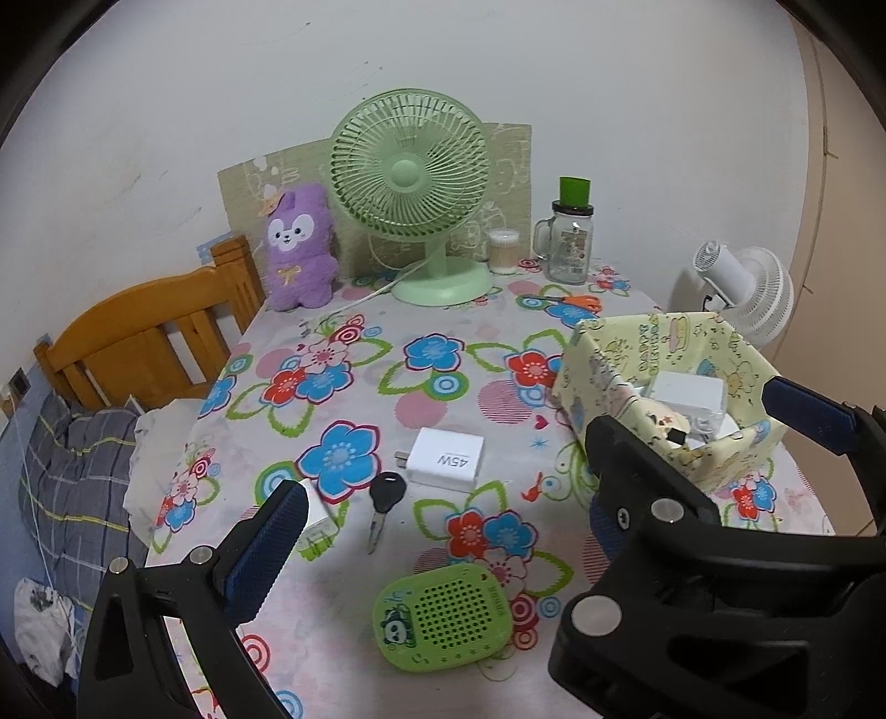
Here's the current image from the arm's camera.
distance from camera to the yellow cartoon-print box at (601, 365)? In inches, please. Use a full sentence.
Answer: The yellow cartoon-print box at (601, 365) has a depth from the camera of 9.1 in.
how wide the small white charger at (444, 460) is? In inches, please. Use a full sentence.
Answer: The small white charger at (444, 460) measures 2.3 in across.
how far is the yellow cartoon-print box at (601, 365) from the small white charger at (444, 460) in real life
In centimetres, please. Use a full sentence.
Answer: A straight line from the small white charger at (444, 460) to the yellow cartoon-print box at (601, 365) would be 14.1 cm long.
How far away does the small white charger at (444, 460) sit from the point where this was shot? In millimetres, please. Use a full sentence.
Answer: Along the camera's viewing axis, the small white charger at (444, 460) is 266 mm out.
